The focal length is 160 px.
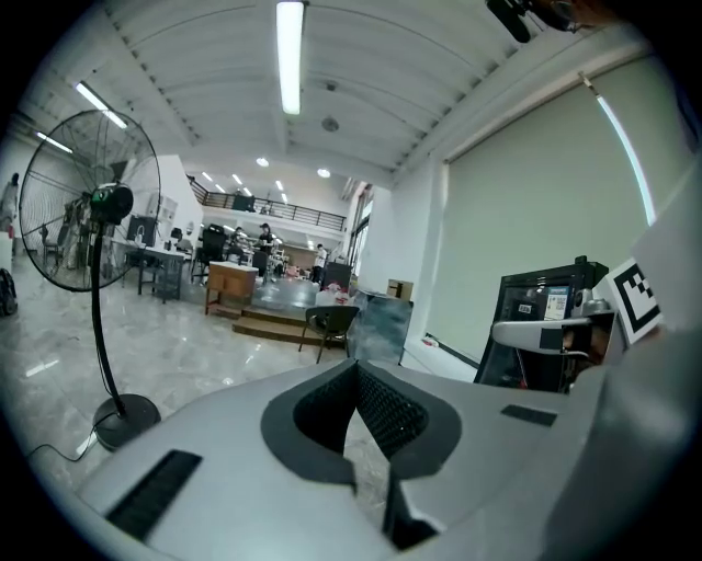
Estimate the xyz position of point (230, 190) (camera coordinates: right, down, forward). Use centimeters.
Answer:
(-387.0, -272.4, 418.3)

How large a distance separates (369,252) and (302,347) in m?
2.36

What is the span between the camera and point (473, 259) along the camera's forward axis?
1.29m

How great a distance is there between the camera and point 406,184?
2.34m

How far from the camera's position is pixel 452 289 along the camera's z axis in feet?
4.86

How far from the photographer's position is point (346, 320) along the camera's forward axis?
1.57 m

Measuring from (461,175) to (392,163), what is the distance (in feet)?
4.62

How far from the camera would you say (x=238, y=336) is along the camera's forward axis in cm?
165.8

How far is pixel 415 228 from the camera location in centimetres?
195.1

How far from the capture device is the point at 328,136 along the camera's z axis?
2046 mm

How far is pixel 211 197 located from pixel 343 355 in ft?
19.42

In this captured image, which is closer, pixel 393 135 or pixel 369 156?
pixel 393 135

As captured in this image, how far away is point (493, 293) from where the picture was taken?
105.6 cm

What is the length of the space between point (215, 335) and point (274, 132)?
2.95m

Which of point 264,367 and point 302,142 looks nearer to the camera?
point 264,367

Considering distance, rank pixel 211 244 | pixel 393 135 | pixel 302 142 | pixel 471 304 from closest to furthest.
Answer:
1. pixel 471 304
2. pixel 393 135
3. pixel 302 142
4. pixel 211 244

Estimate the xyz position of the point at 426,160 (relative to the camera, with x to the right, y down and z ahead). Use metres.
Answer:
(0.971, -1.558, 1.860)

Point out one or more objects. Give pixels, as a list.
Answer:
- dark cabinet (528, 301)
